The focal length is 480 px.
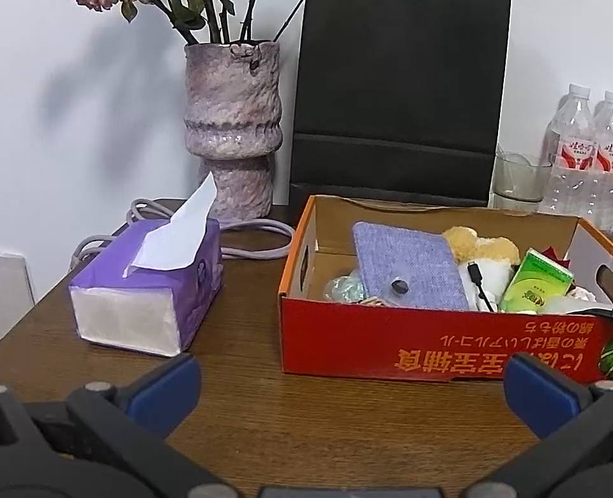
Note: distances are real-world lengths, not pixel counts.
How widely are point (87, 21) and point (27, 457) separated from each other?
803mm

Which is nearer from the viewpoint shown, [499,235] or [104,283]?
[104,283]

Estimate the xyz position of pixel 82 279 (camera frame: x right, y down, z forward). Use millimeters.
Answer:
(-188, 26, 369)

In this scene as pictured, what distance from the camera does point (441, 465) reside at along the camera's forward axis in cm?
28.3

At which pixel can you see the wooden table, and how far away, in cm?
(242, 425), 31.8 cm

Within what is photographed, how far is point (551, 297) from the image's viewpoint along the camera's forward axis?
1.263ft

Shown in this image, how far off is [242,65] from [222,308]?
0.297 m

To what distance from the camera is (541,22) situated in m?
0.576

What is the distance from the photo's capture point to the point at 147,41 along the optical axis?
67.5 cm

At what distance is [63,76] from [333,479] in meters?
0.764

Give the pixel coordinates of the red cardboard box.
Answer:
(440,345)

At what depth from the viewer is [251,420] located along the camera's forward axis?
0.324 meters

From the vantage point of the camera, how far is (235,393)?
1.147 feet

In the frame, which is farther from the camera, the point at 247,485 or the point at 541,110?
the point at 541,110

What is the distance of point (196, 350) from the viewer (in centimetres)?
39.5

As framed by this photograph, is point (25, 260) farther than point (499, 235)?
Yes

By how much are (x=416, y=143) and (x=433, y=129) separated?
0.029 metres

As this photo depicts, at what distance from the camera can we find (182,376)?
5.00 inches

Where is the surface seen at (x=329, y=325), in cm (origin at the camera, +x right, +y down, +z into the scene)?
(1.6, 5.6, 34.2)
